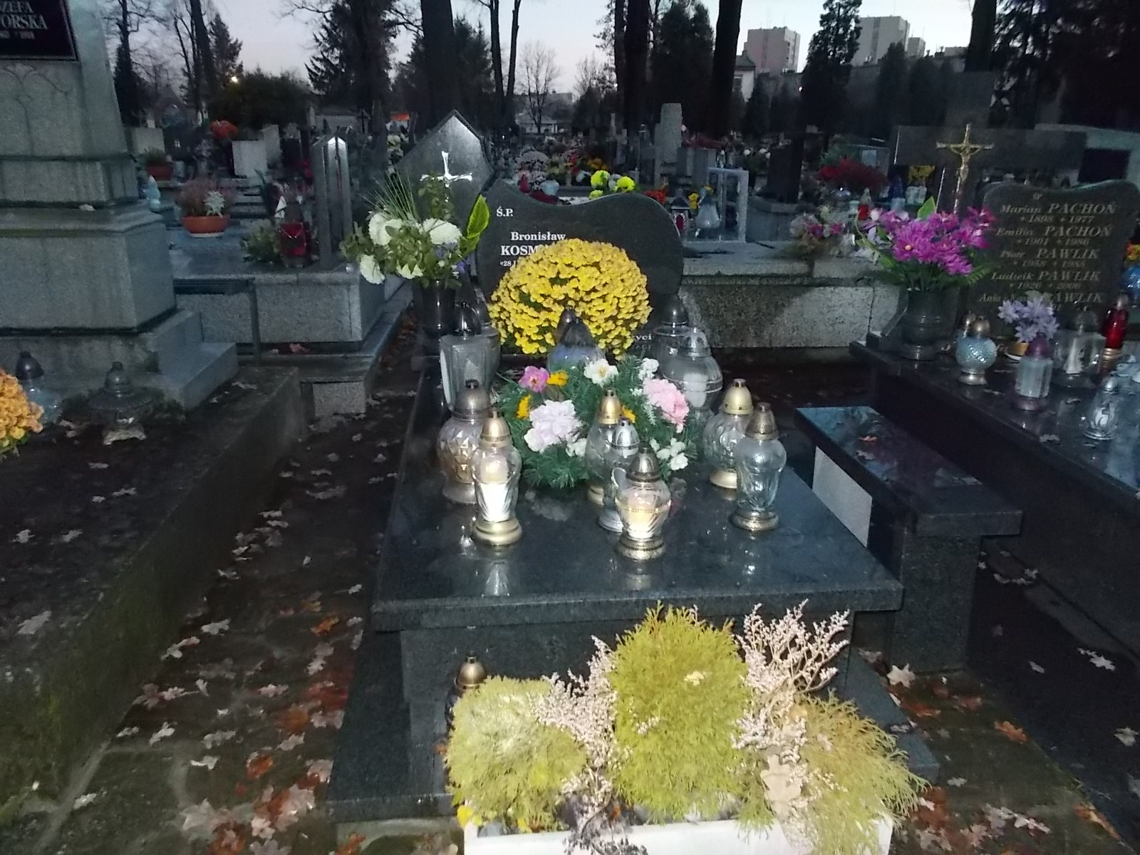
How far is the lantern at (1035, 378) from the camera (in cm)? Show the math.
Endpoints: (1040, 336), (1027, 411)
True span ≈ 25.0 cm
Apparent span = sqrt((1040 - 1027)^2 + (411 - 336)^2) = 76 px
Focal length ≈ 860 px
Depth = focal length * true span / apparent span = 860 * 25.0 / 76 = 282.9 cm
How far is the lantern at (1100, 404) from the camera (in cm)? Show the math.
Endpoints: (1111, 372), (1098, 442)
True span ≈ 20.9 cm
Apparent span = sqrt((1111 - 1098)^2 + (442 - 372)^2) = 71 px
Depth = focal length * true span / apparent span = 860 * 20.9 / 71 = 253.2 cm
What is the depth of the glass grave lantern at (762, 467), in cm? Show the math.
Endpoints: (763, 402), (756, 532)
True span ≈ 28.2 cm
Apparent span = sqrt((763 - 756)^2 + (532 - 402)^2) = 130 px
Depth = focal length * true span / apparent span = 860 * 28.2 / 130 = 186.6 cm
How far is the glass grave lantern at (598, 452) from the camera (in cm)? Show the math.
Endpoints: (612, 389), (588, 498)
True span ≈ 27.1 cm
Apparent span = sqrt((612 - 588)^2 + (498 - 389)^2) = 112 px
Depth = focal length * true span / apparent span = 860 * 27.1 / 112 = 208.1 cm
